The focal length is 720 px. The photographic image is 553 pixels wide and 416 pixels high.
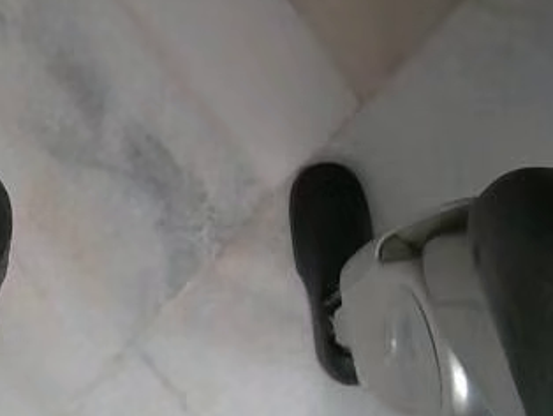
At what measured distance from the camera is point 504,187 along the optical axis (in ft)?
0.34

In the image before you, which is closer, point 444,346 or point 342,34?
point 444,346

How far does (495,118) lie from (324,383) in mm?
275

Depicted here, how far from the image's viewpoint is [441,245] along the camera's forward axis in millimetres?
270

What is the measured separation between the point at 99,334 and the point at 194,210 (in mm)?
141

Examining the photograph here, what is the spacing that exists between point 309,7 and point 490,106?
7.02 inches

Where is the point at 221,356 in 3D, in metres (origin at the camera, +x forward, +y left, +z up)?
(0.646, 0.050, -0.132)

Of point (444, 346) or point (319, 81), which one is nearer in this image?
point (444, 346)

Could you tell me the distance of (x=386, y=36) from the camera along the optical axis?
2.067 ft

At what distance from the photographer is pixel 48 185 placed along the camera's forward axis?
24.59 inches

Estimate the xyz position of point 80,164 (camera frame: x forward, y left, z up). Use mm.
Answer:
(625, 175, 38)

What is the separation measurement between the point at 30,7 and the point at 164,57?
12.9 centimetres

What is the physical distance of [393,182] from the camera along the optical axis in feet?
2.10

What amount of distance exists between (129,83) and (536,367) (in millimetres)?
568

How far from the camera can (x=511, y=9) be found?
2.082ft

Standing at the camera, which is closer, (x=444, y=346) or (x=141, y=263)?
(x=444, y=346)

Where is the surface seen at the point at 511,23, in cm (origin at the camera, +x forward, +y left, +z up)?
(63.5, -20.1, 15.9)

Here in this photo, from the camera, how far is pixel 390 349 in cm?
30.7

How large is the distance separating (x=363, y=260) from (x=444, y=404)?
0.08 metres

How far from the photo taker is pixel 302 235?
60.9cm

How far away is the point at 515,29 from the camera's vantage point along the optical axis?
0.64 m
